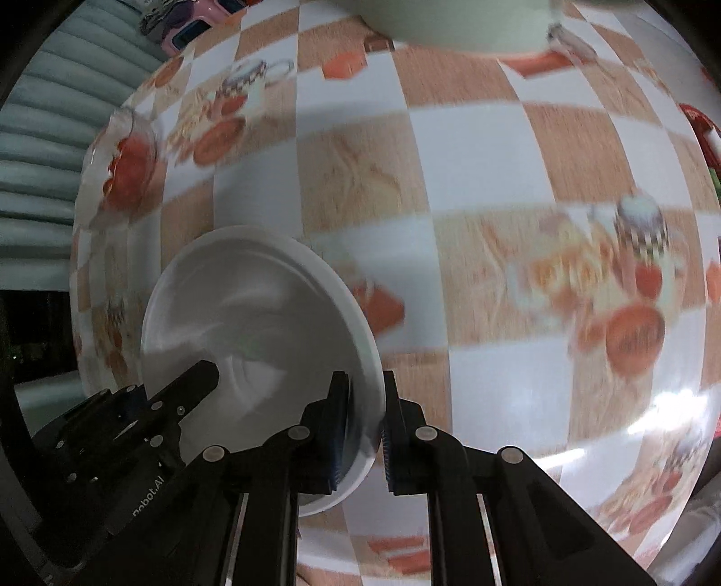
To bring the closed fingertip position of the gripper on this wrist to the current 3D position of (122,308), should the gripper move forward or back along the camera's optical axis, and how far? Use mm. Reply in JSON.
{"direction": "forward", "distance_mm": 65}

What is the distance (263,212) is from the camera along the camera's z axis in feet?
0.474

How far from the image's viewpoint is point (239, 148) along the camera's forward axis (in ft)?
0.494

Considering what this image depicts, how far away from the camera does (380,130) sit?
0.126m

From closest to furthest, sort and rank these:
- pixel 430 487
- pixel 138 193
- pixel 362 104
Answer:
1. pixel 430 487
2. pixel 362 104
3. pixel 138 193

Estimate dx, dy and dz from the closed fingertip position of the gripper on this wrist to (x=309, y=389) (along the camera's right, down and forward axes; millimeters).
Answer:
(-27, 9, 8)

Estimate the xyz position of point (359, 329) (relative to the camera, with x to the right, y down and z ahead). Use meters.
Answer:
(0.000, 0.009, 0.091)

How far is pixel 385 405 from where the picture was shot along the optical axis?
0.091m

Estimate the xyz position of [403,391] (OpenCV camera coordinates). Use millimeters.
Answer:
(20, 42, 126)

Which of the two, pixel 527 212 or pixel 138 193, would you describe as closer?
pixel 527 212

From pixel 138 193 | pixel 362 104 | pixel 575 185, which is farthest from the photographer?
pixel 138 193

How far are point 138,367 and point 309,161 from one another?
228 millimetres

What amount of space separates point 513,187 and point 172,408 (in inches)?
7.52

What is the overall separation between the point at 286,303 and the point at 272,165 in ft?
0.270

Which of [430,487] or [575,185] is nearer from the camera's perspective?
[430,487]

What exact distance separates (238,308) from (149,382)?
0.230 feet

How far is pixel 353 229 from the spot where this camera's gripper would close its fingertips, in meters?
0.072

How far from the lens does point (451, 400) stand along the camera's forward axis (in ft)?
0.392

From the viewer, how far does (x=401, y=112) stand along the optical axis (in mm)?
122

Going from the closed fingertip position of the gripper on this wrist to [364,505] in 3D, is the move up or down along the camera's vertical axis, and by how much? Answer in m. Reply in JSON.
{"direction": "down", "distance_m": 0.083}

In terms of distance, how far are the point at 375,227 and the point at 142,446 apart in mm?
141

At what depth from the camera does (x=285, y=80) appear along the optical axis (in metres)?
0.142

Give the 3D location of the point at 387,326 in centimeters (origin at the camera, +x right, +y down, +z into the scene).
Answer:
(1.3, 1.1, 12.7)

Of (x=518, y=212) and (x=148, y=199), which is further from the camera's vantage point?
(x=148, y=199)

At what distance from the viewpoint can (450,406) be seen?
119mm

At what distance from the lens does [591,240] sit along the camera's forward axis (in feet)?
0.321
